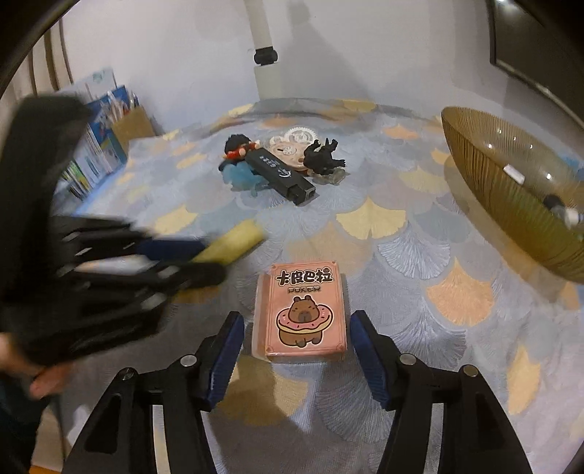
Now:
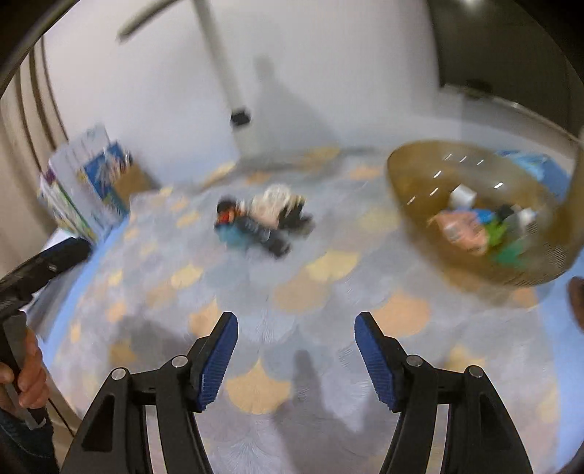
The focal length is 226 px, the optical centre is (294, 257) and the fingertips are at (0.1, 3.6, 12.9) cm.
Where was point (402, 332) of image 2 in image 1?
[464, 321]
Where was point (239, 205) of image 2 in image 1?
[254, 142]
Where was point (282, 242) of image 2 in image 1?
[306, 185]
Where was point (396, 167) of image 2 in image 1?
[451, 124]
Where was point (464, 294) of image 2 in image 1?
[523, 281]
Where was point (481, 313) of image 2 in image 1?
[539, 307]
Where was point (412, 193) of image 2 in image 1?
[469, 155]
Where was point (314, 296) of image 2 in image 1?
[349, 255]
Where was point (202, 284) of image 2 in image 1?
[195, 229]
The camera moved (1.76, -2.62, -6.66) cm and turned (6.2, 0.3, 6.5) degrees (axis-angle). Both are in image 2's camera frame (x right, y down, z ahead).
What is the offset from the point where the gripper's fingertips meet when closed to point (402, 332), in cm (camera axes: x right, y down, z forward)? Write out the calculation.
Match in image 1: (464, 321)
Lens distortion: too large to triangulate
Depth by eye ≈ 17.2 cm
Right of the camera ≈ 9.4 cm
Down from the camera ≈ 6.5 cm
Offset = (right, down, depth) − fingertips = (9.4, 6.5, 17.2) − (0.1, 3.6, 12.9) = (9.3, 2.9, 4.3) cm
Is that point where the fingertips would close? no
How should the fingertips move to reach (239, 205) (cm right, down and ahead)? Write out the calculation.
Match in image 1: (254, 142)
Lens distortion: too large to triangulate
Depth by eye ≈ 32.2 cm
Right of the camera ≈ -8.1 cm
Down from the camera ≈ -7.8 cm
Offset = (right, down, depth) − fingertips = (-8.1, -7.8, 32.2) − (0.1, 3.6, 12.9) = (-8.2, -11.4, 19.3) cm
Is that point where the fingertips would close? no
